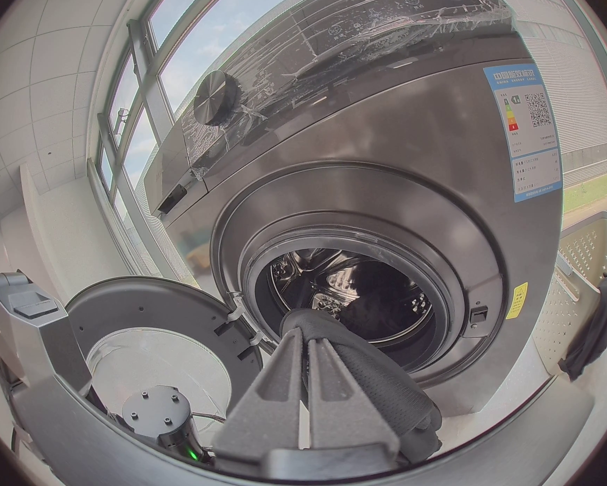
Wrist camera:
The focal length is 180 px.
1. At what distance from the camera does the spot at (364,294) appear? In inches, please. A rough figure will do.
That's 21 inches.
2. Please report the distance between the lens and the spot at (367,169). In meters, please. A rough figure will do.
0.14 meters from the camera.
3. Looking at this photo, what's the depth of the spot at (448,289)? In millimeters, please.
It's roughly 166 millimeters from the lens.
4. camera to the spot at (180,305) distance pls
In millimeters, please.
Close to 267 millimeters.
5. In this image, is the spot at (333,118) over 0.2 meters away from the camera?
no
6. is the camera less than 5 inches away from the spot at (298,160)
no
